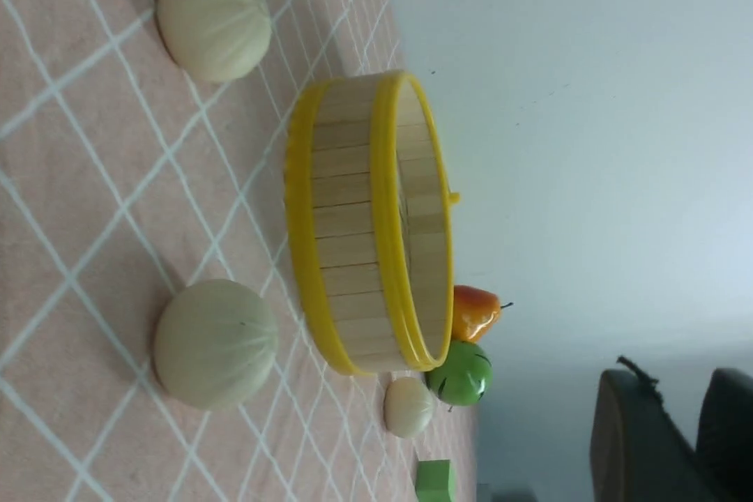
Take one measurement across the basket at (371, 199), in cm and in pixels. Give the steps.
True size ≈ 20.2 cm
Edges: (364, 76), (380, 371)
Size in the image = √((380 − 364)² + (371 − 76)²) = 295 px
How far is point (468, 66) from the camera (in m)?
0.784
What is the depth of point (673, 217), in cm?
89.0
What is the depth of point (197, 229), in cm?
30.3
